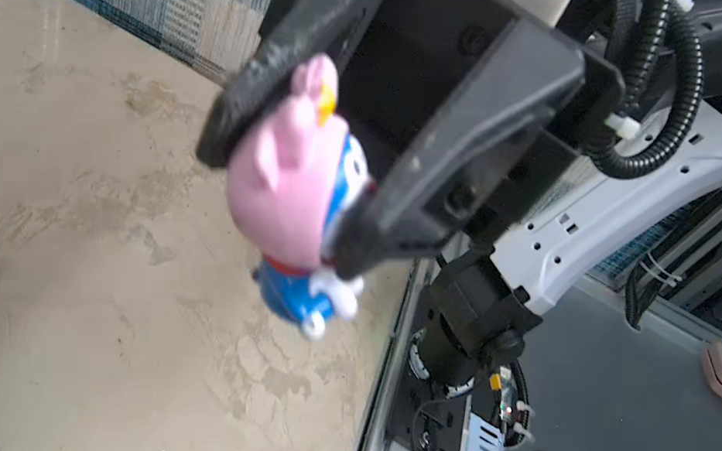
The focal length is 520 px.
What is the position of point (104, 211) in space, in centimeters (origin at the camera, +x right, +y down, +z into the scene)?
(-28.1, -1.5, 52.7)

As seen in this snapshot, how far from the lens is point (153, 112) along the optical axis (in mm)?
663

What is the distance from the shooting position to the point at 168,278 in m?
0.513

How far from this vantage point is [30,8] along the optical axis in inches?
27.22

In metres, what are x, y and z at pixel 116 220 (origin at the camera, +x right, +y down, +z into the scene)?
(-0.266, -0.005, 0.528)

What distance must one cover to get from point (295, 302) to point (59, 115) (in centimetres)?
61.7

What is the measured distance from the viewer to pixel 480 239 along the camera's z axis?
0.181 meters

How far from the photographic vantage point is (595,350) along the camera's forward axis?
2.395 ft

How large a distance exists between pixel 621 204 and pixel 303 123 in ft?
1.385

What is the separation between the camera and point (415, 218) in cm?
10.0

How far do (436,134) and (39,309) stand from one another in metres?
0.456

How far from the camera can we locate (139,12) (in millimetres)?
803

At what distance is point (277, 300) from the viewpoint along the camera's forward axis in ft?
0.346

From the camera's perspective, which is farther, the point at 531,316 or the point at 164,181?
the point at 164,181

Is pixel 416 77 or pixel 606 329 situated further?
pixel 606 329

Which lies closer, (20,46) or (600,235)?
(600,235)

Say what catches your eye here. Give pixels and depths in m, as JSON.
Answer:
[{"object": "pink-hooded figurine", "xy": [281, 185], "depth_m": 0.090}]

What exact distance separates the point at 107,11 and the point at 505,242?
0.743 m
